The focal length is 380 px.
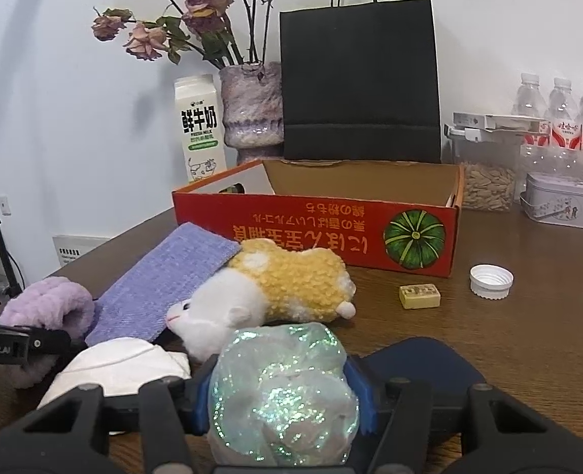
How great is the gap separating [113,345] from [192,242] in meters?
0.111

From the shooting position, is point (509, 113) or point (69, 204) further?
point (69, 204)

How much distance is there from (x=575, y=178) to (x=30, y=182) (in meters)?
1.543

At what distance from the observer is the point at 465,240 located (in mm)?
418

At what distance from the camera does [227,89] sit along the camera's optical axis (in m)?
0.607

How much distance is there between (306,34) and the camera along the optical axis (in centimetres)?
54.3

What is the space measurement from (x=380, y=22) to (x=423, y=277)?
1.288 feet

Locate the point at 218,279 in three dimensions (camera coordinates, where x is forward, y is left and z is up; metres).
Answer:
(0.265, 0.052, -0.030)

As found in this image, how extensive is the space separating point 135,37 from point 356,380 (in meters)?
0.604

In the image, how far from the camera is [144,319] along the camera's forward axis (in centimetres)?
26.5

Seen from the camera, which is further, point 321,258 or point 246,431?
point 321,258

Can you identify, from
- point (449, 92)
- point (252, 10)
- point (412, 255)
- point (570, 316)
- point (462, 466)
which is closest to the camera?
point (462, 466)

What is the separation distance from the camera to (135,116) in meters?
0.852

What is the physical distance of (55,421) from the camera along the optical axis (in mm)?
66

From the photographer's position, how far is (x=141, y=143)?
2.861ft

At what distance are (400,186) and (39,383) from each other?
511 mm

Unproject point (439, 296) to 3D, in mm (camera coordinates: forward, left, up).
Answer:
(287, -120, -46)

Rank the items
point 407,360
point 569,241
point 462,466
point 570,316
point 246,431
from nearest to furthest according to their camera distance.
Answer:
point 462,466 → point 246,431 → point 407,360 → point 570,316 → point 569,241

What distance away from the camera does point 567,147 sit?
1.583ft

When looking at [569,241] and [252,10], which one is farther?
[252,10]

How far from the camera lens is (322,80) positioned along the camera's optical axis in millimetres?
560

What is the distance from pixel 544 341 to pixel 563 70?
52.9cm

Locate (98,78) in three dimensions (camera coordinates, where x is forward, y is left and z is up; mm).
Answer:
(855, 512, 437)
